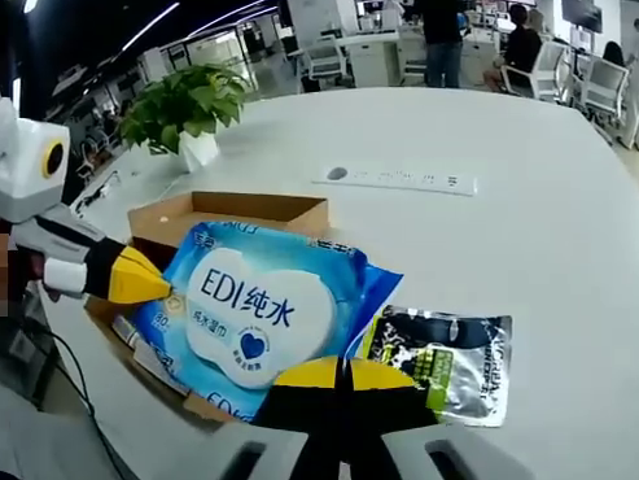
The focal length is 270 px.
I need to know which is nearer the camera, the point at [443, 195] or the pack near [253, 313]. I'd say the pack near [253, 313].
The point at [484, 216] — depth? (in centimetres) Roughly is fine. That's 35 centimetres.
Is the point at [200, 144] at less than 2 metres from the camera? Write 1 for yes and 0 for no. 1
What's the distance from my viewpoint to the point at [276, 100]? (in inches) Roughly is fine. The camera is 41 inches from the point at [276, 100].
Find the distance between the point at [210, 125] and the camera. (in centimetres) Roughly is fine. Maybe 63 centimetres.
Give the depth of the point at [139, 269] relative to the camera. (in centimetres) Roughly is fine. About 16 centimetres from the camera.
